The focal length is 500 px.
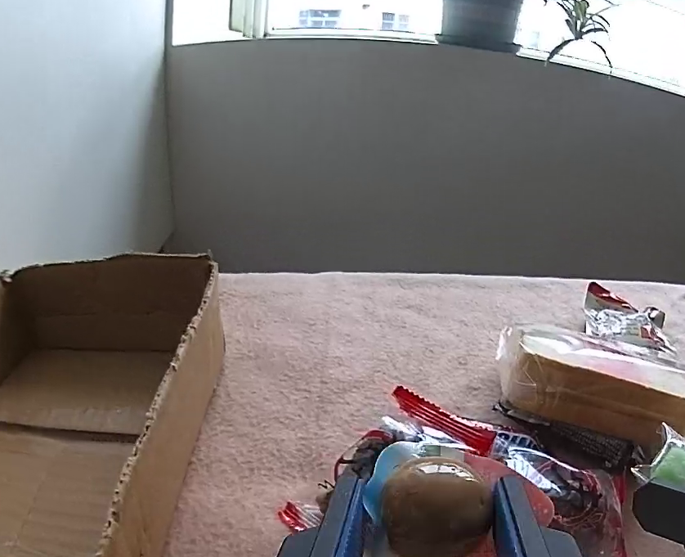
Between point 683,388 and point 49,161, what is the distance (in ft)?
1.826

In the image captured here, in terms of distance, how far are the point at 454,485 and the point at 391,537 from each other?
1.9 centimetres

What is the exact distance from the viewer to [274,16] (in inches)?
55.74

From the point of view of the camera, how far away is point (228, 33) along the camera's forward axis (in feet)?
4.225

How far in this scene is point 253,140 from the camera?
796 mm

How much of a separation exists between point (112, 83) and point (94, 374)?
43.5 centimetres

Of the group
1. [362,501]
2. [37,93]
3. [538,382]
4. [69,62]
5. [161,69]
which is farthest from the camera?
[161,69]

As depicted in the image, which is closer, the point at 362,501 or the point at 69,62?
the point at 362,501

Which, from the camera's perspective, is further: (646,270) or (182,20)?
(646,270)

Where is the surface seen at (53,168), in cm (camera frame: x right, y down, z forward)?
(-30.0, -12.2, 45.1)

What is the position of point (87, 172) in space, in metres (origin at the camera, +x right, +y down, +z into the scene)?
(-0.300, -0.131, 0.529)

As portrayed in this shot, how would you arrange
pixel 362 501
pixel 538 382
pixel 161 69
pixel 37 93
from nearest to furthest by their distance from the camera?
pixel 362 501 → pixel 538 382 → pixel 37 93 → pixel 161 69

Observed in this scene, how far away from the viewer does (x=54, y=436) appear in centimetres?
23.9

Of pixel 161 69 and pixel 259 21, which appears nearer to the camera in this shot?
pixel 161 69

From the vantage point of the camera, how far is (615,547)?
16.0 centimetres

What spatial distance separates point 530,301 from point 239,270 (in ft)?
2.027

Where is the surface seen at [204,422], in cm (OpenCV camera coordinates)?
(-7.7, 7.5, 25.9)

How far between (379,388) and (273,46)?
635 millimetres

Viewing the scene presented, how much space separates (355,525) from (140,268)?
0.795 feet

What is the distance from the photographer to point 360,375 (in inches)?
11.56

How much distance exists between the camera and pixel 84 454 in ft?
0.748

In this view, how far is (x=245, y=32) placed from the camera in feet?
4.443

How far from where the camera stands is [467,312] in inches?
14.13
